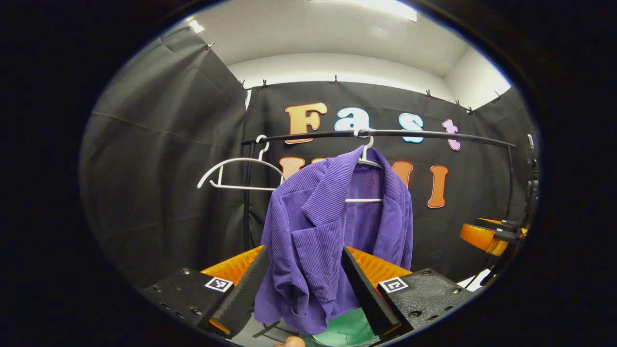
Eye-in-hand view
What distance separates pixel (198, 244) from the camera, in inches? 18.7 inches
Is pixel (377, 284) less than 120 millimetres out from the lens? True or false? True
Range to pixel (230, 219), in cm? 73.9 centimetres
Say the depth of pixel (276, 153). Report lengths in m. 0.875 metres
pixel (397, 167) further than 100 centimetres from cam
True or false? False
